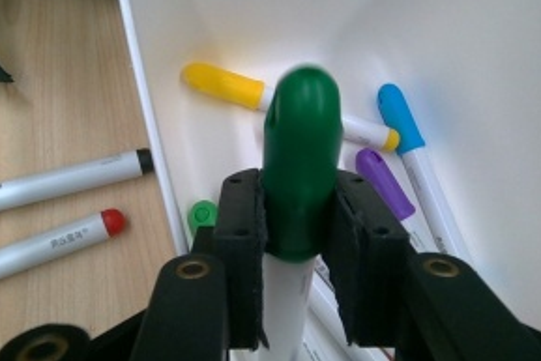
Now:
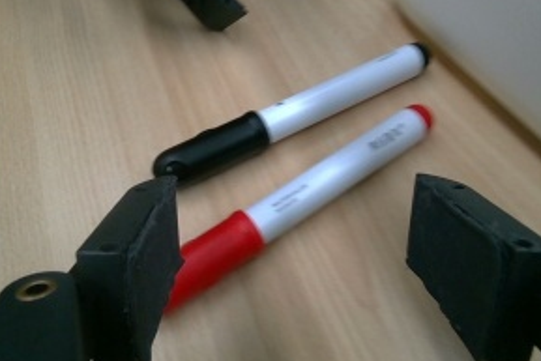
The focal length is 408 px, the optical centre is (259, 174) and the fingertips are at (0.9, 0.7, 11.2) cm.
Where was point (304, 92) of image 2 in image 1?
[24, 178]
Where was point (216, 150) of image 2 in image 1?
out of view
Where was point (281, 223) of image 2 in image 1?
out of view
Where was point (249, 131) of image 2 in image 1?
out of view
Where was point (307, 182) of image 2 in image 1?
out of view
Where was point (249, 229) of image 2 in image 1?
out of view
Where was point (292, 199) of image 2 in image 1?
out of view
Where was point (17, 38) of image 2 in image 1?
out of view
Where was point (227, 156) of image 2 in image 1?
out of view
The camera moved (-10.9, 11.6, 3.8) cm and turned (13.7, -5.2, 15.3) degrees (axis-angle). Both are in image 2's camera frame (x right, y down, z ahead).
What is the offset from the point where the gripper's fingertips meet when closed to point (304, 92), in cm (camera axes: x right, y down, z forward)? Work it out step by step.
Same point in image 1: (24, 178)
Lens distortion: small
With the camera's turn undone = (24, 178) rotated by (-13.7, 5.2, -15.3) degrees = (83, 332)
Parallax in y = 332 - 92 = 240 px
Pixels from centre = 332 - 174 = 158 px
Depth = (focal length * move down - pixels from centre * move ahead) / parallax = (408 * 11.6 - 158 * 3.8) / 240 = (4732.8 - 600.4) / 240 = 4132.4 / 240 = 17.2 cm
Right of the camera = (x - centre x) * depth / focal length = (304 - 259) * 17.2 / 408 = 1.9 cm
Down from the camera = (y - centre y) * depth / focal length = (92 - 174) * 17.2 / 408 = -3.5 cm
From the fingertips = (right, down, depth) - fingertips = (1.9, -3.5, 17.2) - (0.9, 0.7, 11.2) = (1.0, -4.2, 6.0) cm
Between the fingers? no
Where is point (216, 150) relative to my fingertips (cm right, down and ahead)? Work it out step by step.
Same point in image 1: out of view, so can't triangulate
Estimated depth: about 15.8 cm
Right of the camera = (x - centre x) * depth / focal length = (216 - 259) * 15.8 / 408 = -1.7 cm
Down from the camera = (y - centre y) * depth / focal length = (150 - 174) * 15.8 / 408 = -0.9 cm
From the fingertips = (right, down, depth) - fingertips = (-1.7, -0.9, 15.8) - (0.9, 0.7, 11.2) = (-2.6, -1.6, 4.6) cm
Between the fingers? no
